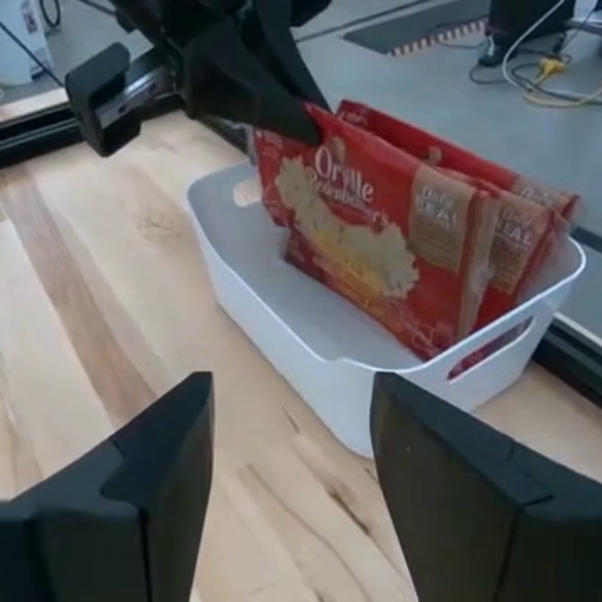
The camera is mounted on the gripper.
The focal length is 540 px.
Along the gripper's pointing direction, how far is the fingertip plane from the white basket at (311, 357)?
0.140 metres from the fingertips.
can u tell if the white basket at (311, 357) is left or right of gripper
From what I can see, right.
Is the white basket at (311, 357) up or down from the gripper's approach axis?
It's down in the gripper's frame.
